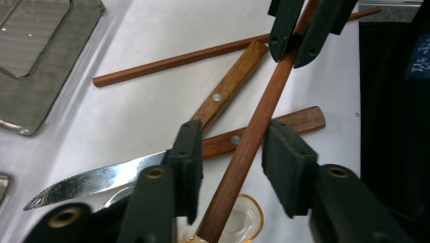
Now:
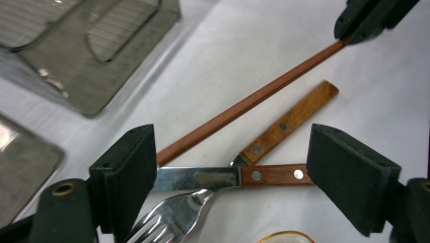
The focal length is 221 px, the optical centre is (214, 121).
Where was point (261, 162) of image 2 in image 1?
[204, 137]
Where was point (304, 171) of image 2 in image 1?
[241, 136]
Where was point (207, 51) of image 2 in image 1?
[137, 39]
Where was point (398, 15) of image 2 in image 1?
moved
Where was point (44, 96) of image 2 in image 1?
out of view
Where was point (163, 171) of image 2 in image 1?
[107, 170]
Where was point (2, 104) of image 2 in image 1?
out of view
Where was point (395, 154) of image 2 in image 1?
[330, 97]
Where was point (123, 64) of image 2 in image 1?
[49, 74]
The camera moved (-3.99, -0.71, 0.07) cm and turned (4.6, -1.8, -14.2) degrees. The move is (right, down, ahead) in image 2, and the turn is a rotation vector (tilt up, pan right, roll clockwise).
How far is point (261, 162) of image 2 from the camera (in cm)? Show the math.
Match in image 1: (204, 137)
Lens distortion: small
Corrected for the turn = (204, 137) rotated by (-4.6, 1.8, 14.2) degrees = (205, 153)
Shift in x = 205 − 261 = -56 px
Pixels from centre = 205 − 214 = -9 px
Depth = (focal length × move right − pixels from centre × move ahead) / shift = (221 × (-3.99) − (-9) × 0.07) / (-56) = (-881.79 − (-0.63)) / (-56) = -881.16 / (-56) = 15.7 cm
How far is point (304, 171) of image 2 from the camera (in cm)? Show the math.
Match in image 1: (241, 136)
Lens distortion: small
Corrected for the turn = (241, 136) rotated by (-4.6, 1.8, 14.2) degrees = (242, 161)
Shift in x = 242 − 304 = -62 px
Pixels from centre = 242 − 214 = 28 px
Depth = (focal length × move right − pixels from centre × move ahead) / shift = (221 × (-3.99) − 28 × 0.07) / (-62) = (-881.79 − 1.96) / (-62) = -883.75 / (-62) = 14.3 cm
